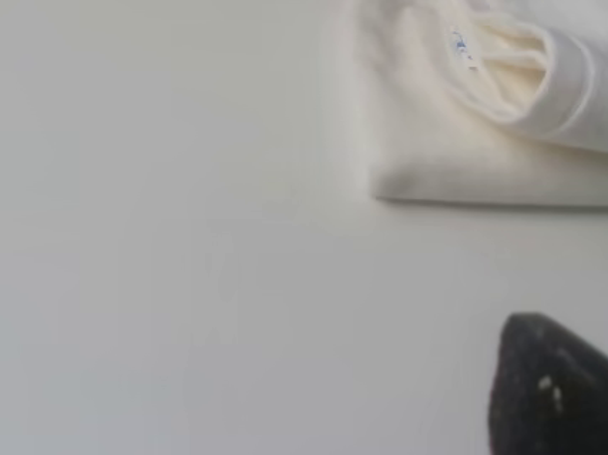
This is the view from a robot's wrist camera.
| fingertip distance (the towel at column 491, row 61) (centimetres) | 37.2 |
